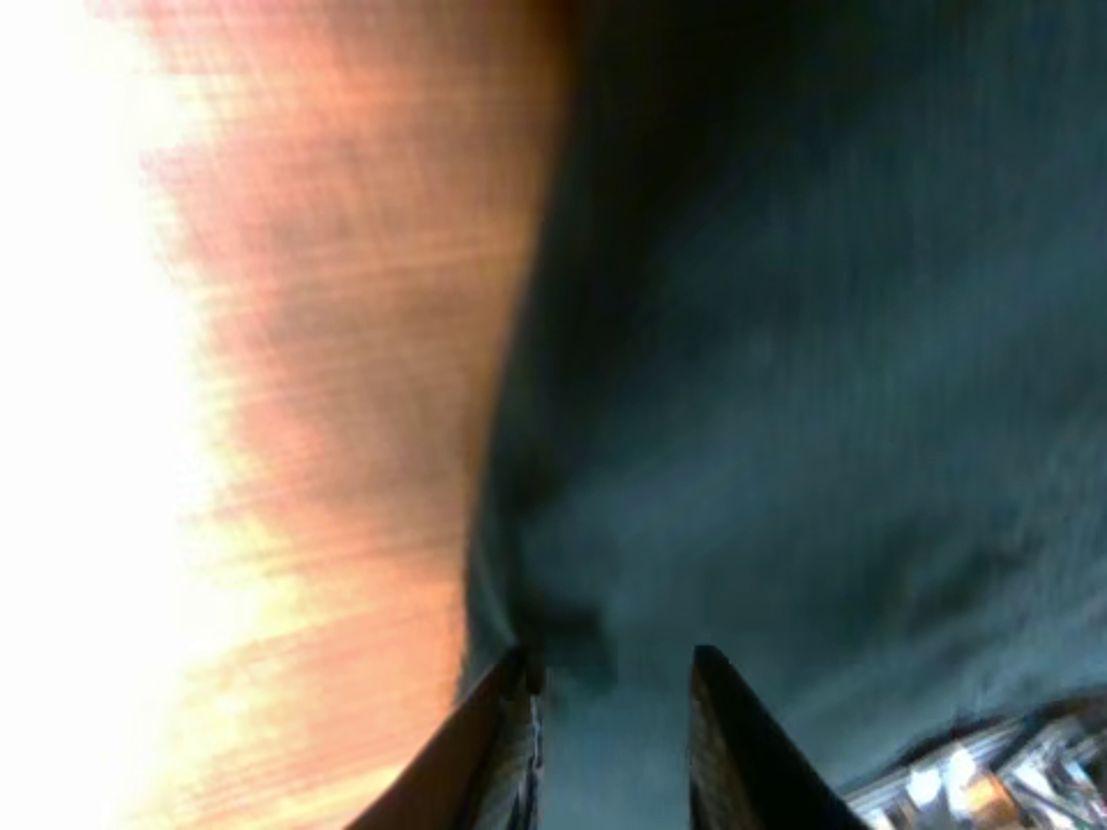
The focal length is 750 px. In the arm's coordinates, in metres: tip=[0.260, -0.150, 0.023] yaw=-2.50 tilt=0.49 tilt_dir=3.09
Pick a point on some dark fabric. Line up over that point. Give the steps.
Dark fabric: pixel (944, 277)
Spot straight below the gripper: (526, 477)
Offset right in the picture ≈ 0.074 m
Offset up in the picture ≈ 0.022 m
Picture right, in the arm's axes = (cos(yaw), sin(yaw)) = (cos(-2.50), sin(-2.50)) = (-0.801, -0.598)
Picture up, in the arm's axes = (-sin(yaw), cos(yaw)) = (0.598, -0.801)
Move = offset right × picture right + offset up × picture up = 0.074 × (-0.801, -0.598) + 0.022 × (0.598, -0.801) = (-0.046, -0.062) m
New position = tip + move = (0.260, -0.150) + (-0.046, -0.062) = (0.214, -0.212) m
Distance to move = √((-0.046)² + (-0.062)²) = 0.077 m
Lined up already (within 0.02 m)? 0.077 ≥ 0.02, so no
